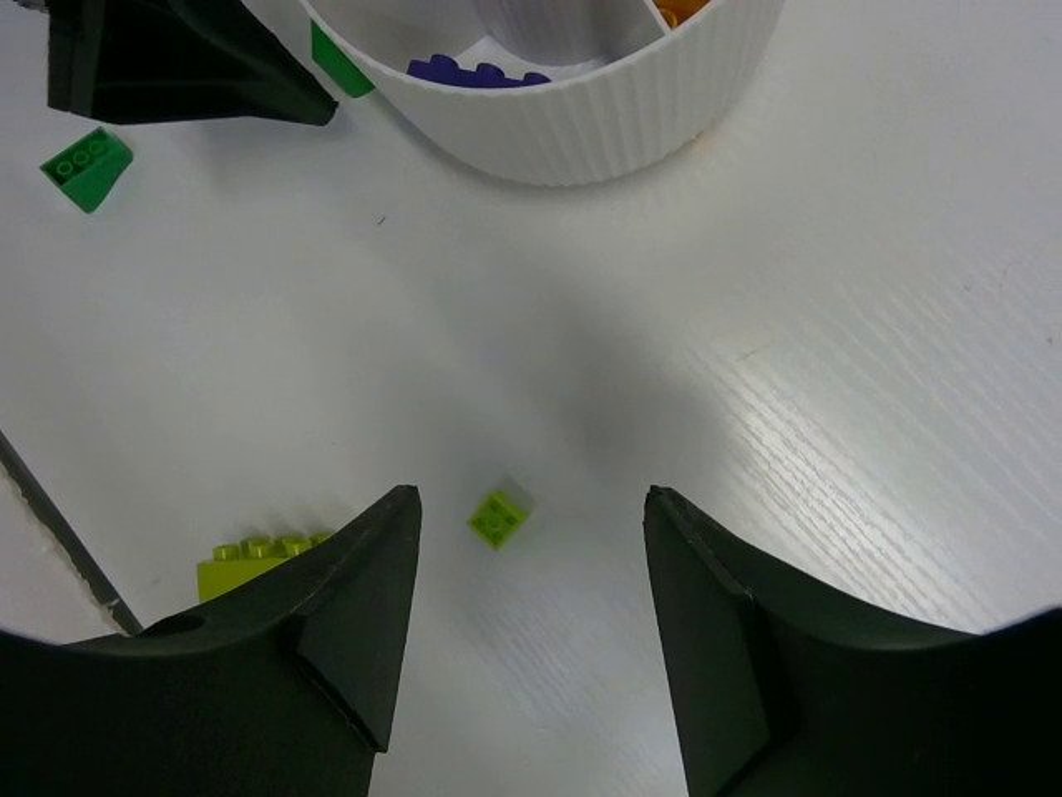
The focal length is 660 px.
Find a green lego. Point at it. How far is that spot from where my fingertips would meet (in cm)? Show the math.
Where the fingertips would meet: at (530, 501), depth ≈ 14.9 cm
Green lego: at (87, 170), depth ≈ 28.0 cm
Forward = object depth - fingertip depth = 28.0 - 14.9 = 13.1 cm
Right of the fingertips ≈ -19.5 cm
Down from the fingertips ≈ -12.4 cm
Distance = √(forward² + right² + down²) = √(13.1² + (-19.5)² + (-12.4)²) = 26.6 cm
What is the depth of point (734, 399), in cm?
23.6
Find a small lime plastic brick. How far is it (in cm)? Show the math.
Pixel: (500, 515)
Opposite edges: (482, 535), (513, 501)
Size in the image = √((513 - 482)² + (535 - 501)²) = 46 px
Real size ≈ 1.7 cm
Distance = focal length × real size / size in the image = 660 × 1.7 / 46 = 24.4 cm
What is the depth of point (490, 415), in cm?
25.5
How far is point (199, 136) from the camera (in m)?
0.284
